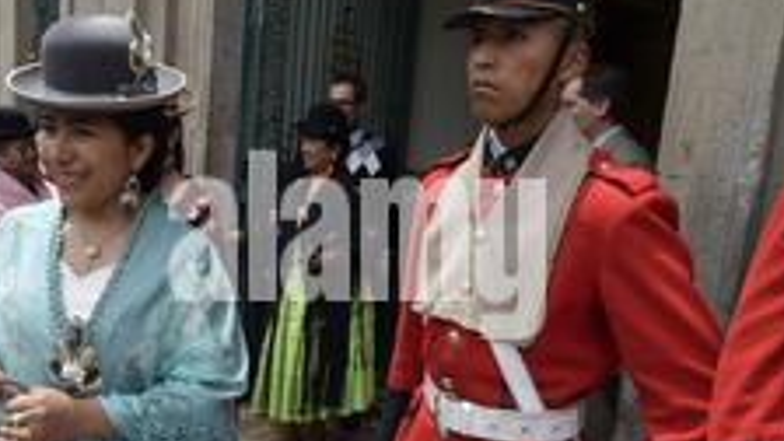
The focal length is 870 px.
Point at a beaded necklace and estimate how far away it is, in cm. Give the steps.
Location: (71, 330)
Endpoints: (64, 208), (75, 397)
Size in the image = √((75 − 64)² + (397 − 208)²) = 189 px
Actual size ≈ 29.0 cm
Depth = focal length × actual size ÷ size in the image = 870 × 29.0 ÷ 189 = 133.5 cm
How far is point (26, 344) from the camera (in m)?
1.356
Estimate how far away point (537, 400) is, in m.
1.287
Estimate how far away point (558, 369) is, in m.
1.288
